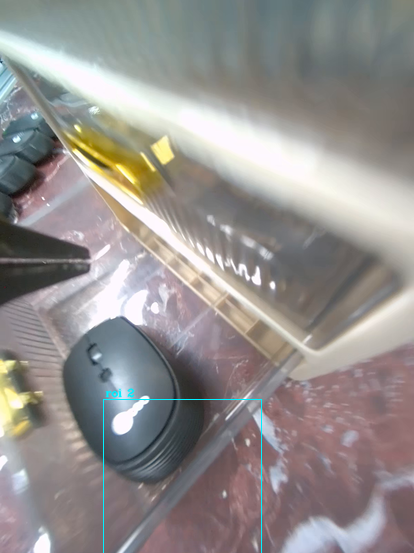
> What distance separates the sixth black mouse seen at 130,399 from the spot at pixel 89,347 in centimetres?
4.4 cm.
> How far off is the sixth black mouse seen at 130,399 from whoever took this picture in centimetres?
13.2 cm.
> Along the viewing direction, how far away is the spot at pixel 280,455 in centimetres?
15.1 cm.
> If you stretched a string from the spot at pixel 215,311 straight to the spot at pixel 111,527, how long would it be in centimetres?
13.9 cm.
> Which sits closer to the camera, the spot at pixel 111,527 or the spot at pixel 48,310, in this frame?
The spot at pixel 111,527.
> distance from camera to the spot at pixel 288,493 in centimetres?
14.3 cm.
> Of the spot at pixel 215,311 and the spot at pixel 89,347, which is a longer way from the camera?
The spot at pixel 215,311.
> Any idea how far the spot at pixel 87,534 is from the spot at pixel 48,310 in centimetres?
15.4 cm.
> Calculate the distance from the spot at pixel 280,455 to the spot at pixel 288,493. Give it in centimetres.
1.7 cm.
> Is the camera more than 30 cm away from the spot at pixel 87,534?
No.
